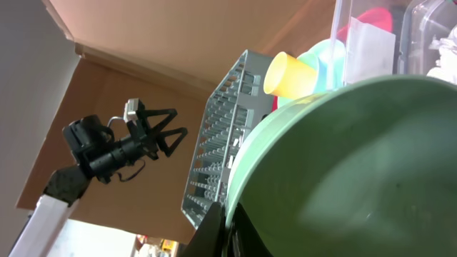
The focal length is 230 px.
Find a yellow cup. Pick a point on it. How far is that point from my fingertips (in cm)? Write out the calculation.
Where the fingertips would meet: pixel (225, 212), depth ≈ 9.5 cm
Yellow cup: pixel (290, 77), depth ≈ 36.9 cm
Forward = object depth - fingertip depth = 36.9 - 9.5 = 27.4 cm
Right of the fingertips ≈ 10.3 cm
Down from the fingertips ≈ -11.5 cm
Straight-line distance = √(forward² + right² + down²) = √(27.4² + 10.3² + (-11.5)²) = 31.4 cm
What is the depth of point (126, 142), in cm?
46.9
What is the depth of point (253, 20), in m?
0.681
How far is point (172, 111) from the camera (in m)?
0.457
